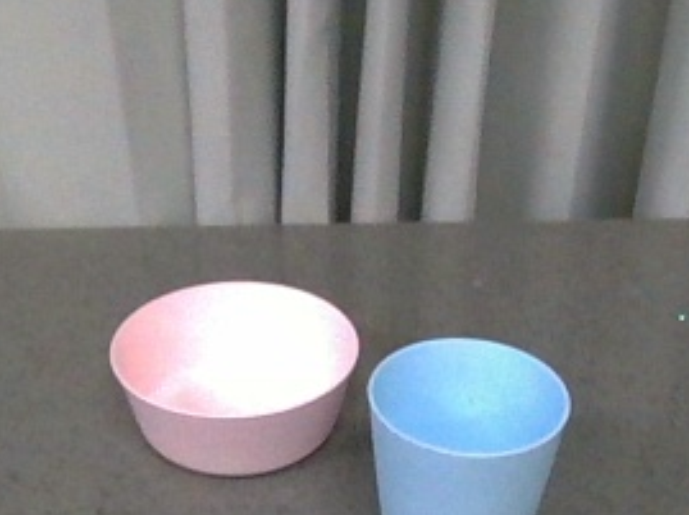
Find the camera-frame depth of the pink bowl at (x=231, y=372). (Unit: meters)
0.553 meters

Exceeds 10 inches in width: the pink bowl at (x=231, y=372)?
No

